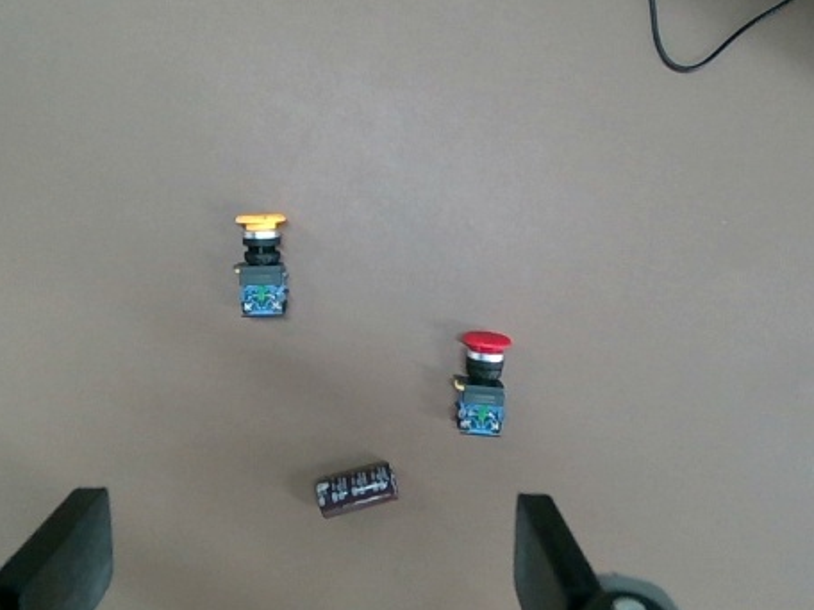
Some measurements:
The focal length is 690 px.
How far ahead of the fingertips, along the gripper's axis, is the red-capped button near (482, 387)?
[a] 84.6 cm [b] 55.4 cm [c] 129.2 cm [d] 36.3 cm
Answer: d
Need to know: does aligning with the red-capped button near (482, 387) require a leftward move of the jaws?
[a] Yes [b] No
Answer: b
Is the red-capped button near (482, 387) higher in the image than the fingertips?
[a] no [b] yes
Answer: b
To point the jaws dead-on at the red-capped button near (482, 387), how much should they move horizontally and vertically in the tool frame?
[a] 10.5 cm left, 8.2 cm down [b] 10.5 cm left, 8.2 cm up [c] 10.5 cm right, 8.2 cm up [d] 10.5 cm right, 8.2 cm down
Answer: d
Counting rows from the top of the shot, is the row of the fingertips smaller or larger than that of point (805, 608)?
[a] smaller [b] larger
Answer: a
